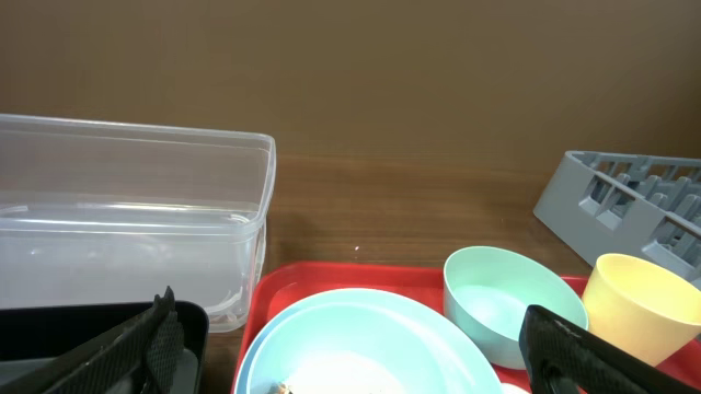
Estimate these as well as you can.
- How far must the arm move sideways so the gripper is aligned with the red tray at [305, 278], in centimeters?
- left: 4.5 centimeters
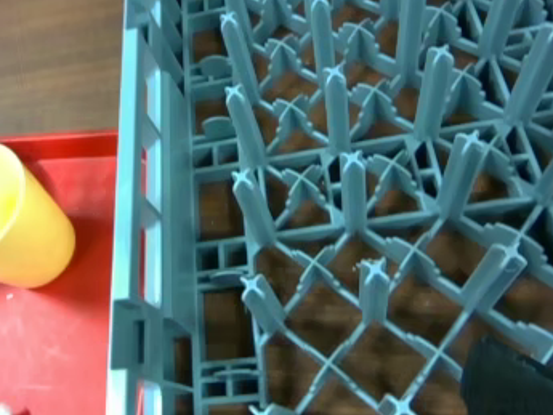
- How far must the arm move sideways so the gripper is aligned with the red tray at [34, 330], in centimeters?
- left: 12.1 centimeters
